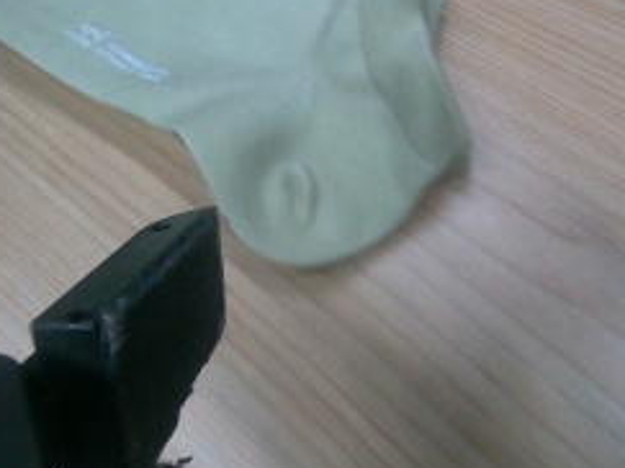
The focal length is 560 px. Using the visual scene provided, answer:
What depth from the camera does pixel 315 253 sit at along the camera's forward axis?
0.496ft

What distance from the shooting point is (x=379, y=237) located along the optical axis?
15.0 centimetres

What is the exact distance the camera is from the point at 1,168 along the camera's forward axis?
179 mm

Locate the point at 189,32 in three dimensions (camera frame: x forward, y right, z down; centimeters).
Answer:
(18.8, -4.0, -6.6)

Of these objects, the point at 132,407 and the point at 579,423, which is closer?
the point at 132,407

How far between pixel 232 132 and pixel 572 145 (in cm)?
9.5

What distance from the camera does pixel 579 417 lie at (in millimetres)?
125

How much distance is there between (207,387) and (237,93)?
8.2cm

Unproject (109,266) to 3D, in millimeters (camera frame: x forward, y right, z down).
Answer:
(79, -27, 4)

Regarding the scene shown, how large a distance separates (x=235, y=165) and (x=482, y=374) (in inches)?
3.27

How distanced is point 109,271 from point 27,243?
4.07 inches

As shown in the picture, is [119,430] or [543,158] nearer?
[119,430]

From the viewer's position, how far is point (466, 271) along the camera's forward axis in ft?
0.467

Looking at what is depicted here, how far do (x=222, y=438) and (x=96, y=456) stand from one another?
0.070m

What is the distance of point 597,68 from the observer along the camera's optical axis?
158 mm

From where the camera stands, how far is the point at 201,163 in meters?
0.149

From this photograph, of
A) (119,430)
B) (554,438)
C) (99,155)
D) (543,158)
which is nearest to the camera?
(119,430)

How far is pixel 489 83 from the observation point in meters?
0.162

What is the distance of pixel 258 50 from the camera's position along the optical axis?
0.592 feet

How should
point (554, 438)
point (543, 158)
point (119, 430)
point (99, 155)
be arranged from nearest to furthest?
point (119, 430) < point (554, 438) < point (543, 158) < point (99, 155)

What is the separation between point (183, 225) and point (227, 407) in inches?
2.57

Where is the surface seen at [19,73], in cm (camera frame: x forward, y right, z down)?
(19.2, -9.4, -5.2)

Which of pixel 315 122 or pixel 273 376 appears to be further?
pixel 315 122
